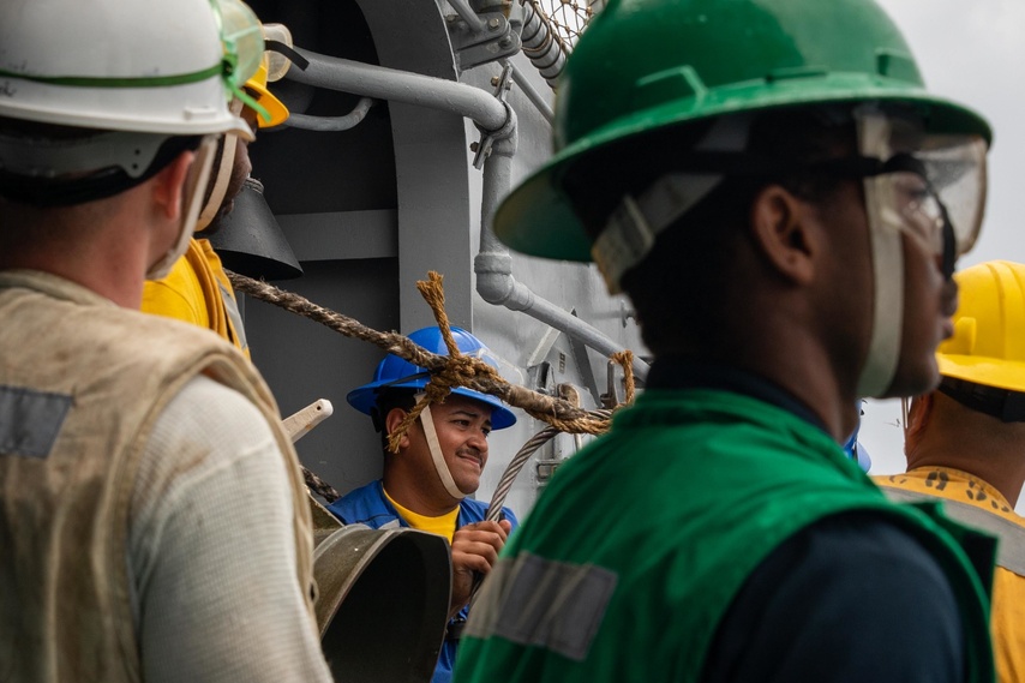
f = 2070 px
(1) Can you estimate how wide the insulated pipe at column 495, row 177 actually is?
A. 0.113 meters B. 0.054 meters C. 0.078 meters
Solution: C
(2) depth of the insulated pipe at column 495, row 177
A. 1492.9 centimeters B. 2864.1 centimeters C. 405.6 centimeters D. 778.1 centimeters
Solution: C
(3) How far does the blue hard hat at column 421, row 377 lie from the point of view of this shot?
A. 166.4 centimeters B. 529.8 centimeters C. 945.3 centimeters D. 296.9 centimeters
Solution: D
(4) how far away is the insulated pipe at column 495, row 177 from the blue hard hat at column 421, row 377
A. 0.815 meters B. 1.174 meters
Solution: B
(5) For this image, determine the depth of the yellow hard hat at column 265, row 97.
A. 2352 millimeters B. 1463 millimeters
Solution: A
